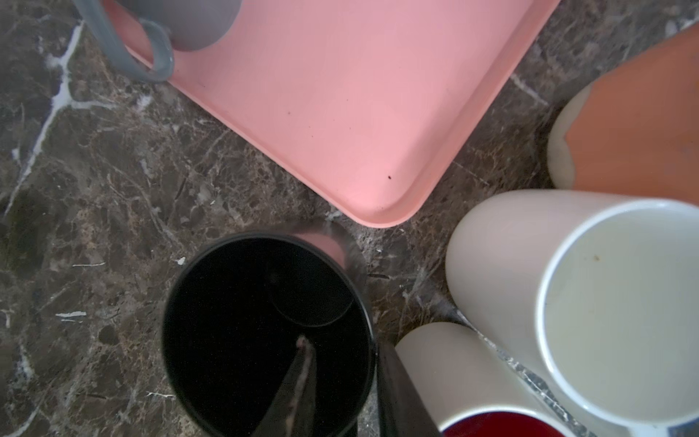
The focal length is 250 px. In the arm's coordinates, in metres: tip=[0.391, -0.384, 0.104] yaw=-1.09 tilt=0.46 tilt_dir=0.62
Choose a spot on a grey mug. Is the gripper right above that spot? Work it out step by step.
Grey mug: pixel (185, 24)
Where the gripper would land: (352, 289)
Gap right in the picture ≈ -0.106 m
Gap up in the picture ≈ 0.168 m
Picture right, in the arm's axes = (cos(yaw), sin(yaw)) = (cos(-1.09), sin(-1.09)) = (0.462, -0.887)
Picture up, in the arm's axes = (-sin(yaw), cos(yaw)) = (0.887, 0.462)
Move = gap right × picture right + gap up × picture up = -0.106 × (0.462, -0.887) + 0.168 × (0.887, 0.462) = (0.100, 0.172) m
Target = tip + move = (0.391, -0.384) + (0.100, 0.172) = (0.491, -0.212) m
Length of the move = √(0.100² + 0.172²) = 0.199 m
Lined up (within 0.02 m)? 0.199 ≥ 0.02, so no
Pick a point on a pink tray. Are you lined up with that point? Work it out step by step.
Pink tray: pixel (358, 88)
Where the gripper would land: (352, 289)
Gap right in the picture ≈ 0.005 m
Gap up in the picture ≈ 0.136 m
Picture right, in the arm's axes = (cos(yaw), sin(yaw)) = (cos(-1.09), sin(-1.09)) = (0.462, -0.887)
Picture up, in the arm's axes = (-sin(yaw), cos(yaw)) = (0.887, 0.462)
Move = gap right × picture right + gap up × picture up = 0.005 × (0.462, -0.887) + 0.136 × (0.887, 0.462) = (0.123, 0.058) m
Target = tip + move = (0.391, -0.384) + (0.123, 0.058) = (0.514, -0.326) m
Length of the move = √(0.123² + 0.058²) = 0.136 m
Lined up (within 0.02 m)? 0.136 ≥ 0.02, so no
